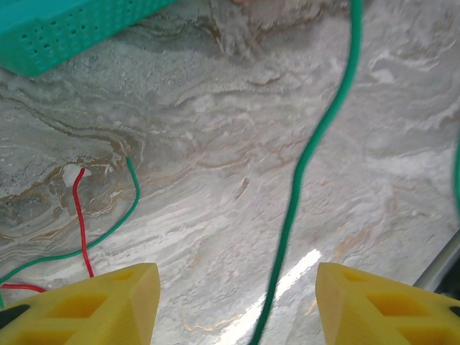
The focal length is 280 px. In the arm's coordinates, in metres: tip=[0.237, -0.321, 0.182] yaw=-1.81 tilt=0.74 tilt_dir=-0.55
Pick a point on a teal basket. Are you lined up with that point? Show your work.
Teal basket: at (44, 32)
Spot straight below the gripper: (187, 257)
Offset right in the picture ≈ -0.110 m
Offset up in the picture ≈ 0.150 m
Picture right, in the arm's axes = (cos(yaw), sin(yaw)) = (cos(-1.81), sin(-1.81)) = (-0.237, -0.972)
Picture up, in the arm's axes = (-sin(yaw), cos(yaw)) = (0.972, -0.237)
Move = offset right × picture right + offset up × picture up = -0.110 × (-0.237, -0.972) + 0.150 × (0.972, -0.237) = (0.172, 0.071) m
New position = tip + move = (0.237, -0.321) + (0.172, 0.071) = (0.409, -0.250) m
Distance to move = √(0.172² + 0.071²) = 0.186 m
Lined up (within 0.02 m)? 0.186 ≥ 0.02, so no
